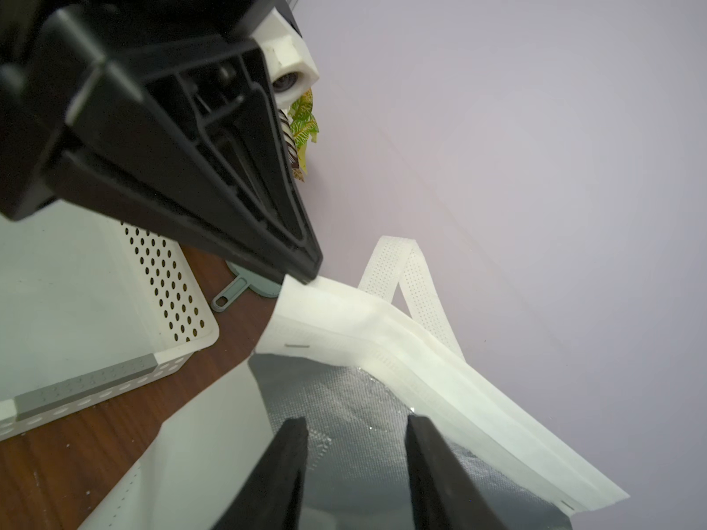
Question: What's nearer the camera in this picture, the surface at column 537, row 399 or the surface at column 170, row 67?
Answer: The surface at column 170, row 67.

